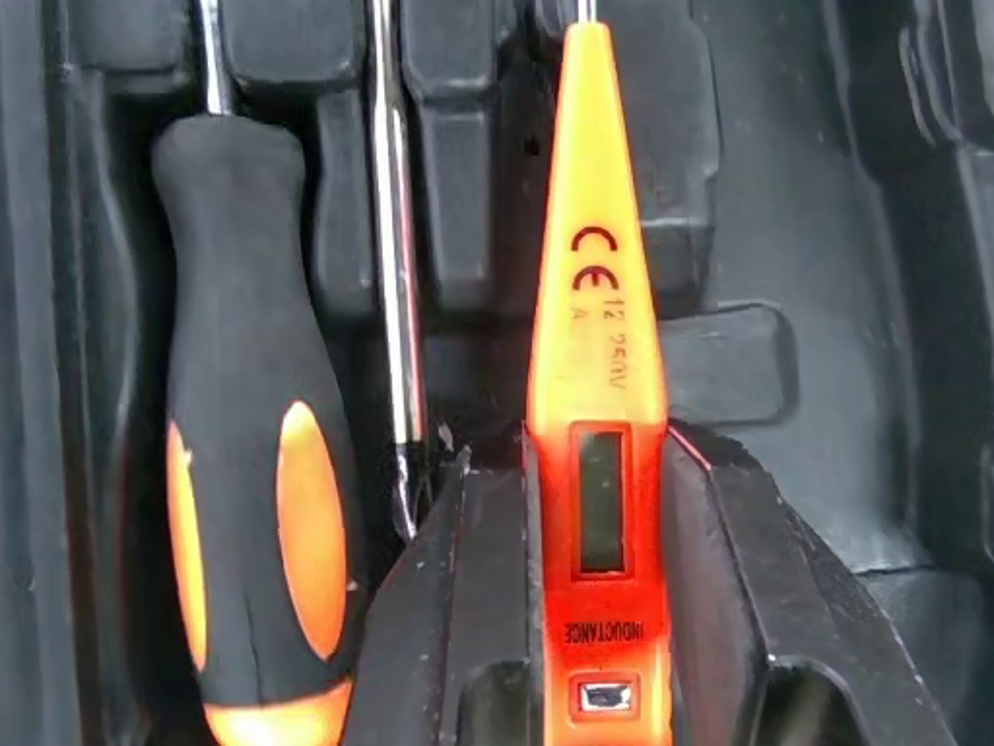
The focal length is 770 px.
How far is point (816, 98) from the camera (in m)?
0.12
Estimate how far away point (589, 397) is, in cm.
8.8
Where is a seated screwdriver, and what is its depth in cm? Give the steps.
Position in the image: (251, 500)
Endpoints: (172, 358), (325, 345)
Apparent span = √((325 − 172)² + (358 − 345)²) = 154 px
Physical span ≈ 1.9 cm
Distance = focal length × physical span ÷ apparent span = 770 × 1.9 ÷ 154 = 9.5 cm
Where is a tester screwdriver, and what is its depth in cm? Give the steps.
Position in the image: (583, 461)
Endpoints: (528, 396), (664, 393)
Apparent span = √((664 − 528)² + (396 − 393)²) = 136 px
Physical span ≈ 1.6 cm
Distance = focal length × physical span ÷ apparent span = 770 × 1.6 ÷ 136 = 9.1 cm
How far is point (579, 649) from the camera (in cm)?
9.0
